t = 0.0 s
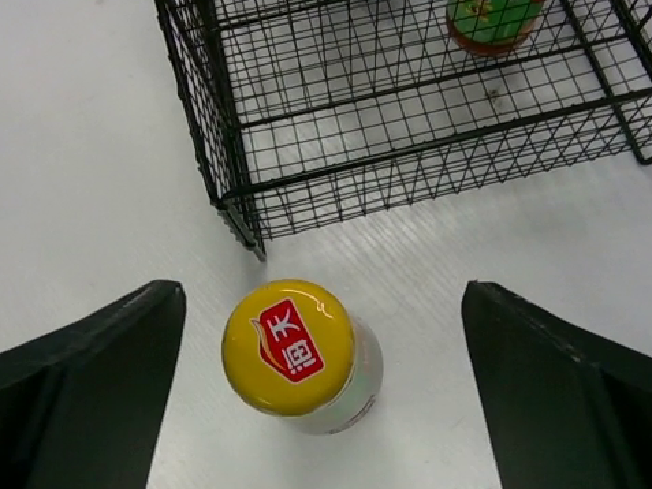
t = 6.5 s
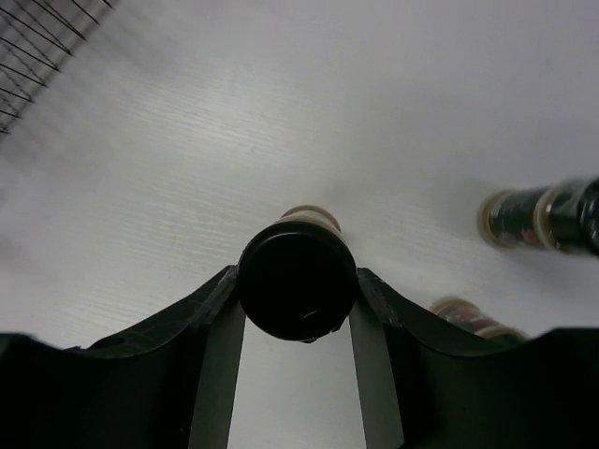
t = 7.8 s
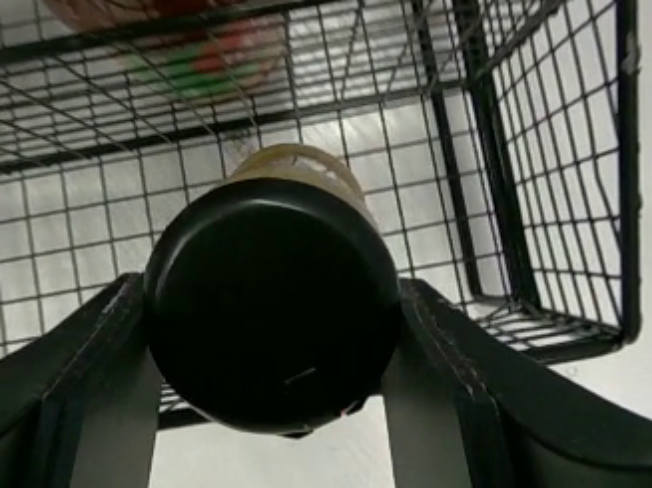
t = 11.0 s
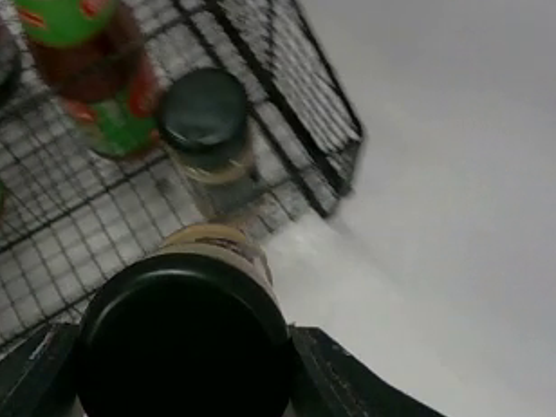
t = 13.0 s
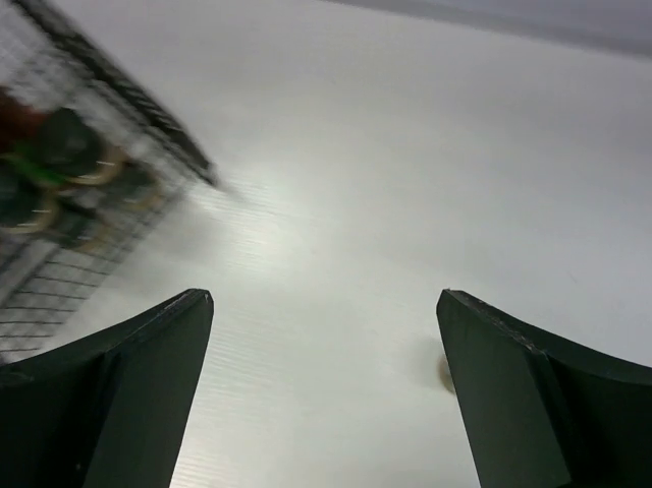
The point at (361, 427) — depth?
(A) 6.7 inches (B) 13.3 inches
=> (B)
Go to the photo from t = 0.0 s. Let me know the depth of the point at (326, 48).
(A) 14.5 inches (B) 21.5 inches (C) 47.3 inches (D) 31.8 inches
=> (A)
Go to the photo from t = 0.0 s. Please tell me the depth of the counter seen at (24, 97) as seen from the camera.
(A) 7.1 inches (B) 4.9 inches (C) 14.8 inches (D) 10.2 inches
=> (C)
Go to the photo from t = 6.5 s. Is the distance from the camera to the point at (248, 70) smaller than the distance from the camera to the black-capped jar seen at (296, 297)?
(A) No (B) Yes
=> (A)
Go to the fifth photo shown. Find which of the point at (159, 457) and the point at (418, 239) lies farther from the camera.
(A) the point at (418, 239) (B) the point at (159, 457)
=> (A)
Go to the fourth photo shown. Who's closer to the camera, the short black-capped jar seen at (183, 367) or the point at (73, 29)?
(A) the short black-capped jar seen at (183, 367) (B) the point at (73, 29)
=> (A)
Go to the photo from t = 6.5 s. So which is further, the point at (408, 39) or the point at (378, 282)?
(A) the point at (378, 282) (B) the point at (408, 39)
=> (B)
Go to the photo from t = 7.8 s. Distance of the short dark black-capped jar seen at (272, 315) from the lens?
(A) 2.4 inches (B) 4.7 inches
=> (B)
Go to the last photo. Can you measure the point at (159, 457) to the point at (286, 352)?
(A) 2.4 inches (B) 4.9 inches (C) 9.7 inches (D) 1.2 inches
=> (C)
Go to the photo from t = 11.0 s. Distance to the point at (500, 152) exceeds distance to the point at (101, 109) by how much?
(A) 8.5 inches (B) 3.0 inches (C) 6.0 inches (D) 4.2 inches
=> (D)
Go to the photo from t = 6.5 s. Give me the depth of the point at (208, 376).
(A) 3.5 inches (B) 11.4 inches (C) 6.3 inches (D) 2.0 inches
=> (A)
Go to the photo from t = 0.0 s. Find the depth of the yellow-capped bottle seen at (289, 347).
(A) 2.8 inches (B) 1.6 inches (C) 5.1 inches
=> (C)
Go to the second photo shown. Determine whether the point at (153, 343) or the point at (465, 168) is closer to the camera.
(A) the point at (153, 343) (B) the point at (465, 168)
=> (A)
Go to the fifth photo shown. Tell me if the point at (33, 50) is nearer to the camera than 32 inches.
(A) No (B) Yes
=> (B)
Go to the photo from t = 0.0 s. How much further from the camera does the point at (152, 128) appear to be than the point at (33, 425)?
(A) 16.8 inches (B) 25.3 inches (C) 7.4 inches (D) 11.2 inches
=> (D)
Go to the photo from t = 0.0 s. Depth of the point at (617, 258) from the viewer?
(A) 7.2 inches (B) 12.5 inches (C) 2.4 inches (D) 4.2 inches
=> (B)
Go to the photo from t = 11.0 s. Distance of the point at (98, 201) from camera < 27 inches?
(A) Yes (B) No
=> (A)
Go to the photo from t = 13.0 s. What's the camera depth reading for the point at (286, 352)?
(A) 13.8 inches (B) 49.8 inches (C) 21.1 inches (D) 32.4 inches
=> (A)
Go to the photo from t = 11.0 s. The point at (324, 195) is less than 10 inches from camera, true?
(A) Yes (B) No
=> (B)
